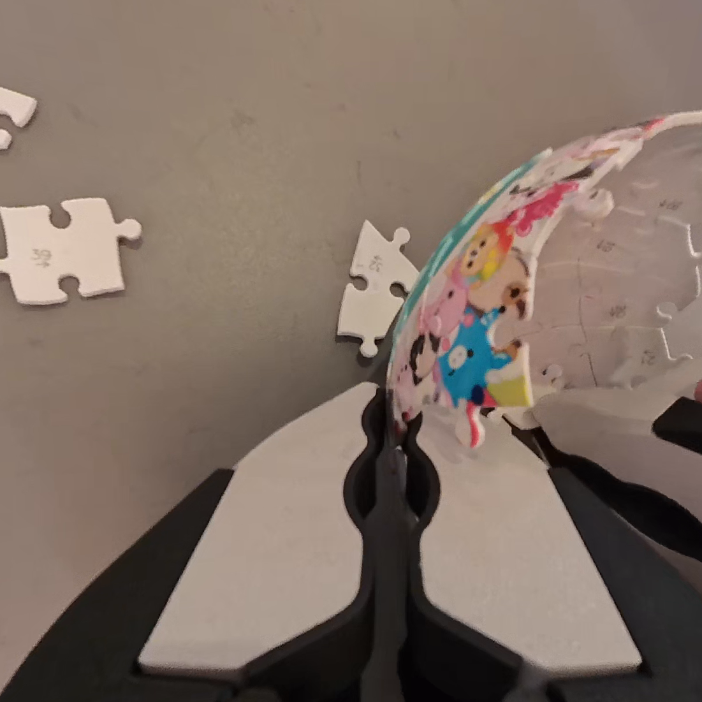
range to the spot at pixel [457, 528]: 0.078 m
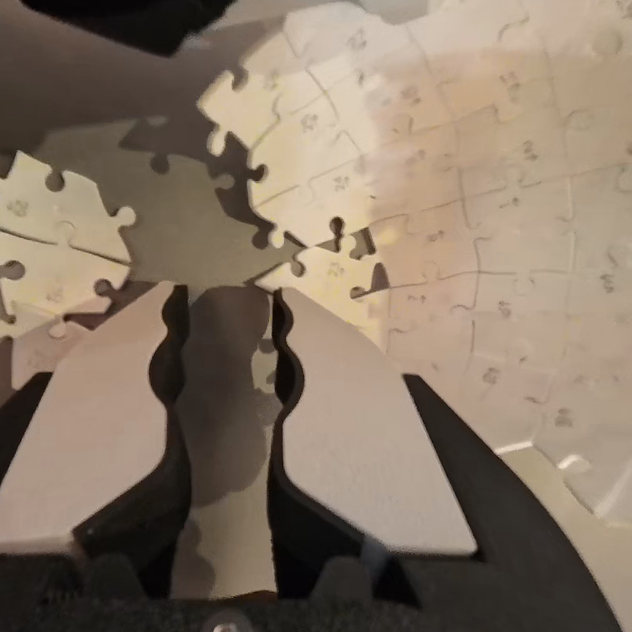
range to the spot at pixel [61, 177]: 0.124 m
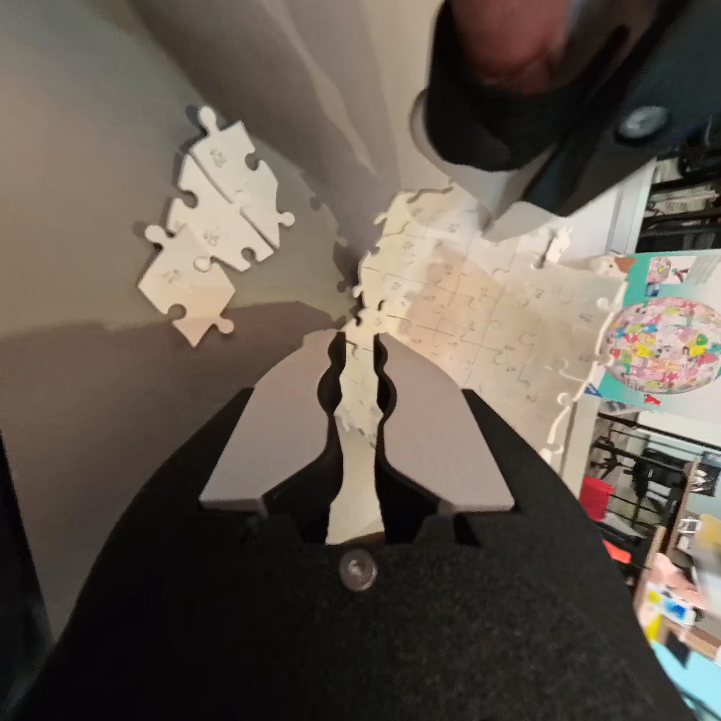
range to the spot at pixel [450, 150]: 0.081 m
